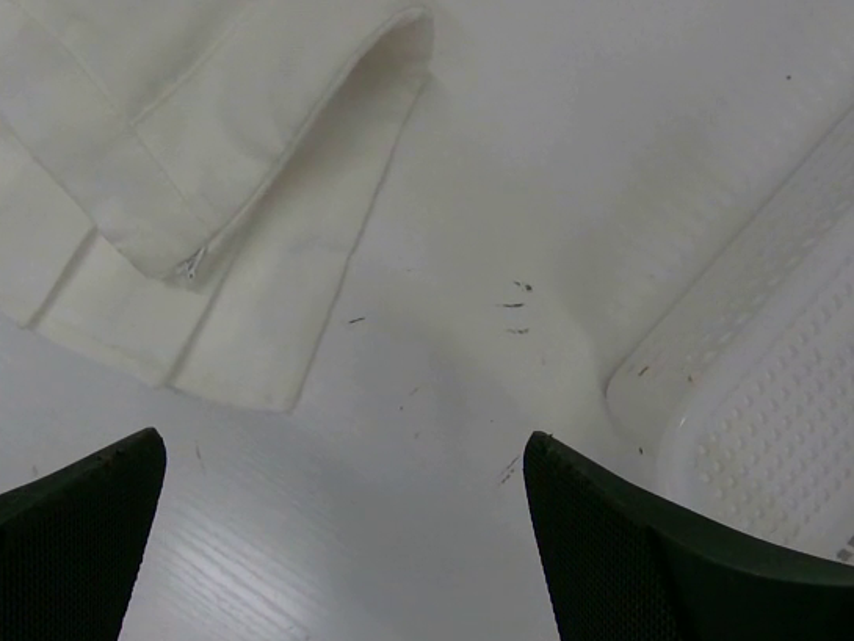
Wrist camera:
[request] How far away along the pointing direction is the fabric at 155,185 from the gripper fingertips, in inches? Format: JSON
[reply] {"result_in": 4}
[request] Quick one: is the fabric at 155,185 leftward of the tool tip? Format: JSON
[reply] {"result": true}
